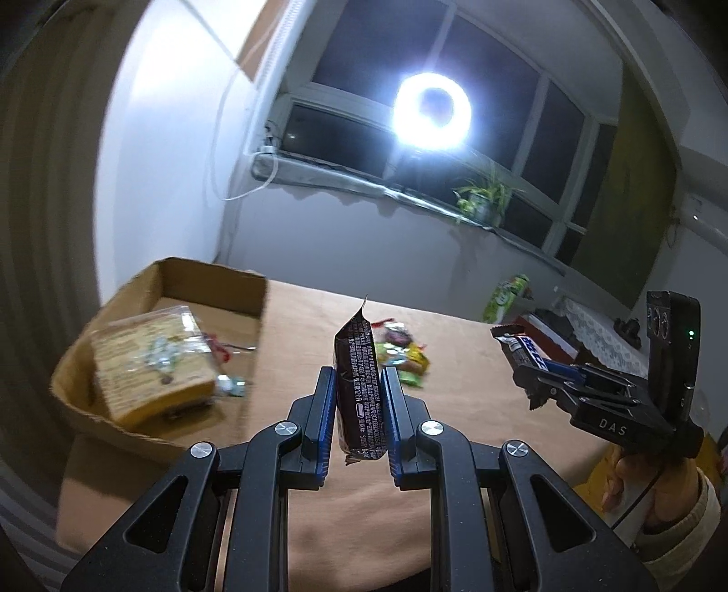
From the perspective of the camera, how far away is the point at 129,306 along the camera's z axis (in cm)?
24.1

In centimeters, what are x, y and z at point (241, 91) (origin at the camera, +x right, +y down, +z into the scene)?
(-26.6, -48.3, 46.2)

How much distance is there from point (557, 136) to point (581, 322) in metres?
1.523

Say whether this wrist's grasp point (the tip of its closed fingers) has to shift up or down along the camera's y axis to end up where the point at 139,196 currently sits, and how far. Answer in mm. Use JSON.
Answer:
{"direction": "up", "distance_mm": 158}

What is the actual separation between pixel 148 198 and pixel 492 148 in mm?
1966

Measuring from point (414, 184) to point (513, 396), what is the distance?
4.880 ft

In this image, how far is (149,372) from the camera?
0.573 feet

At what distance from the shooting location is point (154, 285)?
11.82 inches

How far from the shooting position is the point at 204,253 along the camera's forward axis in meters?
0.630

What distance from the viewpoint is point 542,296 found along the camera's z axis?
1.232m

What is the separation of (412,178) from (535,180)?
1.061 m

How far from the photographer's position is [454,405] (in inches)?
13.65

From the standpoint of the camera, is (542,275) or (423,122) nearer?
(423,122)

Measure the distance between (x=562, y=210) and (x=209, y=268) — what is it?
101.91 inches

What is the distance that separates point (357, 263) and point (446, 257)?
34.4cm

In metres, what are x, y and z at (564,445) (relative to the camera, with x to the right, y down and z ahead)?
(0.331, 0.227, 0.315)

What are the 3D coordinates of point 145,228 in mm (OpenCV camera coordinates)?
(-275, -97, 276)

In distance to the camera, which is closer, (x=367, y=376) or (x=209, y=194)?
(x=367, y=376)

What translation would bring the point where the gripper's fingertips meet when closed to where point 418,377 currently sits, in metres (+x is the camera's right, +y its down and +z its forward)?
(0.084, 0.069, 0.248)

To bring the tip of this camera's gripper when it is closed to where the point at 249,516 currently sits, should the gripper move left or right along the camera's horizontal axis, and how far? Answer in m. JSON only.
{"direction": "left", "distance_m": 0.022}

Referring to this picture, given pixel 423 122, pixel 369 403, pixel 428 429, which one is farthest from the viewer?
pixel 423 122

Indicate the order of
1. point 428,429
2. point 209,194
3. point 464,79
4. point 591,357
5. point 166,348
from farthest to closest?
point 464,79, point 591,357, point 209,194, point 166,348, point 428,429

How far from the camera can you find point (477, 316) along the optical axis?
121.7 centimetres

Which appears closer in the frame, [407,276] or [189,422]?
[189,422]

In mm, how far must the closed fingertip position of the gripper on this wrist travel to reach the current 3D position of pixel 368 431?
37

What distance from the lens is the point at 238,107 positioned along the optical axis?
0.496m

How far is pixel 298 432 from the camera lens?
0.075 meters
